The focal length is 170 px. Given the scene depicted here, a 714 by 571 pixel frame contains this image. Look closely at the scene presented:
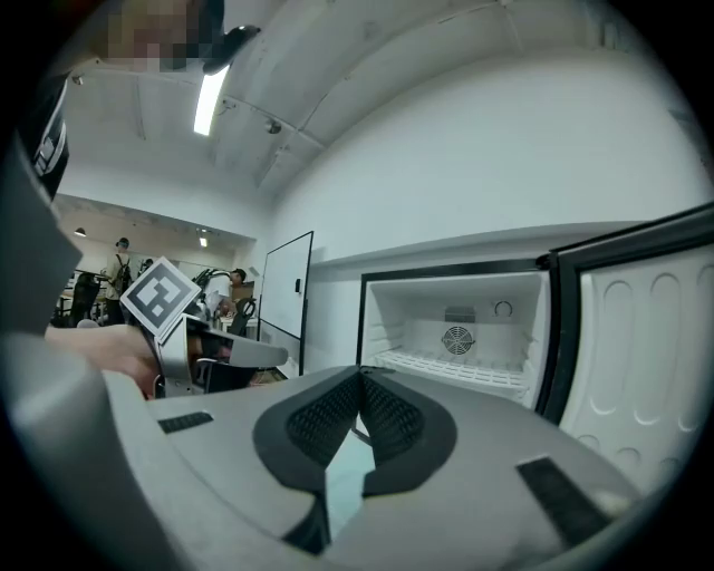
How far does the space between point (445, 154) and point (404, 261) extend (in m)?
0.712

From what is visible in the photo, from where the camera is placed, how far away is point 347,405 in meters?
0.089

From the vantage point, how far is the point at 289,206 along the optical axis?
2.336 meters

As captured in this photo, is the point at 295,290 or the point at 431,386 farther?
the point at 295,290

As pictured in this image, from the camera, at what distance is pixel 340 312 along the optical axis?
1.414m

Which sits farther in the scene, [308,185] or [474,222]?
[308,185]

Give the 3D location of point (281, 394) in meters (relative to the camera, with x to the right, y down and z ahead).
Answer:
(-0.036, 0.052, 0.067)

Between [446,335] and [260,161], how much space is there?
356.2 centimetres

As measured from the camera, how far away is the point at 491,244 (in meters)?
0.696

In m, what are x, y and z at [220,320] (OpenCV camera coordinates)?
(-1.946, 0.529, 1.975)

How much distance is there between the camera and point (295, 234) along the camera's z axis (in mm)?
1983

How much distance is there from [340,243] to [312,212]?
0.734 meters

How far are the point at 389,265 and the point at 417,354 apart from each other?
746mm

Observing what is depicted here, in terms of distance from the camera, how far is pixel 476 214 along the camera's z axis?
0.662 metres

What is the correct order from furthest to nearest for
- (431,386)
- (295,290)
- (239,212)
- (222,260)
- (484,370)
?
(222,260) → (239,212) → (295,290) → (484,370) → (431,386)

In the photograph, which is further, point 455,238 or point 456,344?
point 455,238

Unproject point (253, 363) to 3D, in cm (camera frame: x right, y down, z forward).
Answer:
(-10.6, 8.1, 14.7)

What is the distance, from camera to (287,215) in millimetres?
2311

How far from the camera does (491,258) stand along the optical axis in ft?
2.273

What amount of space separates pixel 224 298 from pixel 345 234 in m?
1.987

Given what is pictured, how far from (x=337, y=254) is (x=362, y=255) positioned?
0.234 meters

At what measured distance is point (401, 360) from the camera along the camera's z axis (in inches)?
15.71

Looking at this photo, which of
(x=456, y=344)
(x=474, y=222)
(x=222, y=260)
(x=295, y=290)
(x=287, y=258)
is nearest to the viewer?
(x=456, y=344)
